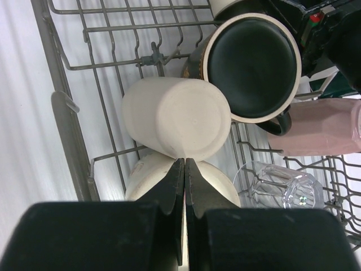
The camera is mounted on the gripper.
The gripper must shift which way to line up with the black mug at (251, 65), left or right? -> Right.
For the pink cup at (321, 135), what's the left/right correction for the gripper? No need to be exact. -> Right by 17 cm.
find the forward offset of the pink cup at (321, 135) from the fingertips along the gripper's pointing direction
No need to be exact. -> 10 cm.
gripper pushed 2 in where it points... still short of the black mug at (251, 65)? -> Yes.
